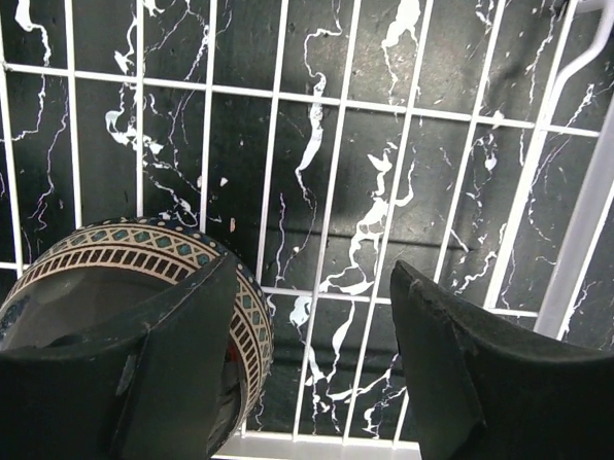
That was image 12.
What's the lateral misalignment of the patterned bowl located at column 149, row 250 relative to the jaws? Left: 5.9 cm
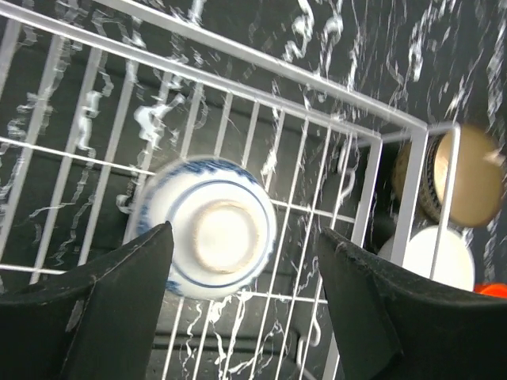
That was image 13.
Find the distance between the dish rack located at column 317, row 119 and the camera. 29.4 cm
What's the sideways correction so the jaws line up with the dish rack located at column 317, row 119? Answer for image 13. Right: 6.6 cm
